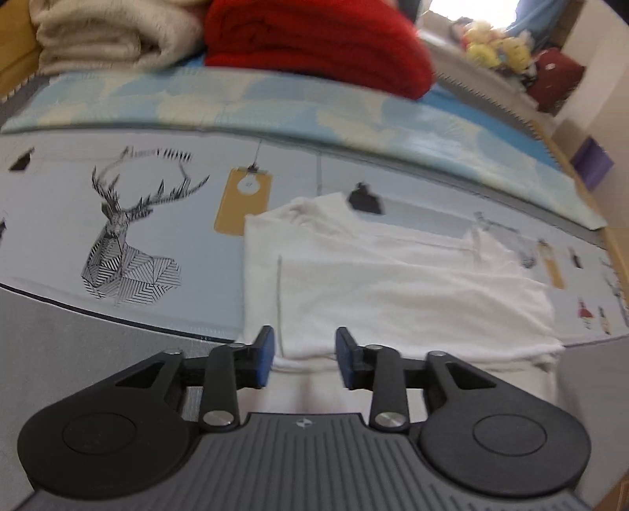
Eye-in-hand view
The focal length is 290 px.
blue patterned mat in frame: true
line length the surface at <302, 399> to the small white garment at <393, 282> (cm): 17.7
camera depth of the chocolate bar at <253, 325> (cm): no chocolate bar visible
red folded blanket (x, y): <314, 43>
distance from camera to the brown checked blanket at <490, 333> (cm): no brown checked blanket in view
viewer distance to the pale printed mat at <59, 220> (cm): 28.5
